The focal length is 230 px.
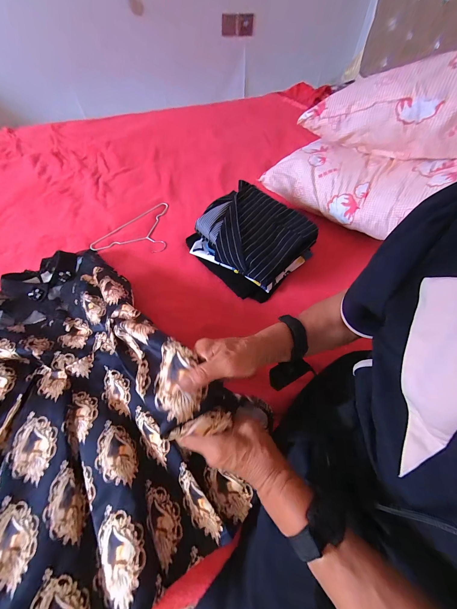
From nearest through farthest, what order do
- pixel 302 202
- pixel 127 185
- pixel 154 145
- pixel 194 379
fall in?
pixel 194 379 → pixel 302 202 → pixel 127 185 → pixel 154 145

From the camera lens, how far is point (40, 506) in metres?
0.374

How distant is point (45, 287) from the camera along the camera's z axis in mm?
628

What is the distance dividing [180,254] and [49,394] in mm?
461

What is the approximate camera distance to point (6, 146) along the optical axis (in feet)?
3.385

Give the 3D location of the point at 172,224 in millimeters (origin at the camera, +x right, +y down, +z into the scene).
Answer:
(-181, -261, 761)

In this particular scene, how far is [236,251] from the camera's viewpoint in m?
0.562

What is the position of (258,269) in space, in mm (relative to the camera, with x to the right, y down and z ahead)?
(72, -83, 551)

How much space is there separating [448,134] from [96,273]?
32.51 inches

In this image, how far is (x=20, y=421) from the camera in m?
0.439

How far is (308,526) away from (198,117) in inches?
56.73

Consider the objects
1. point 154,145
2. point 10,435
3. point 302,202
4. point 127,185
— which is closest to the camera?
point 10,435

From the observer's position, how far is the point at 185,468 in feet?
1.283

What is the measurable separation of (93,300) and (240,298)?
1.145ft

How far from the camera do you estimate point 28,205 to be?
82.4 centimetres

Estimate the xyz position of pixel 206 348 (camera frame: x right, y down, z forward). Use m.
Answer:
(-0.029, 0.058, 0.305)

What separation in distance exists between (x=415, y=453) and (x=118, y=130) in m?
1.478

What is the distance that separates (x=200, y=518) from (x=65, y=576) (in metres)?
0.203

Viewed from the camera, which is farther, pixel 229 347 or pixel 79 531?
pixel 79 531

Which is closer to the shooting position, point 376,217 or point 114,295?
point 114,295

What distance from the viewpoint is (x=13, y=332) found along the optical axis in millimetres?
542

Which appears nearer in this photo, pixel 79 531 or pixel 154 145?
pixel 79 531

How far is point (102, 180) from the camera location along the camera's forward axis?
89.5 centimetres
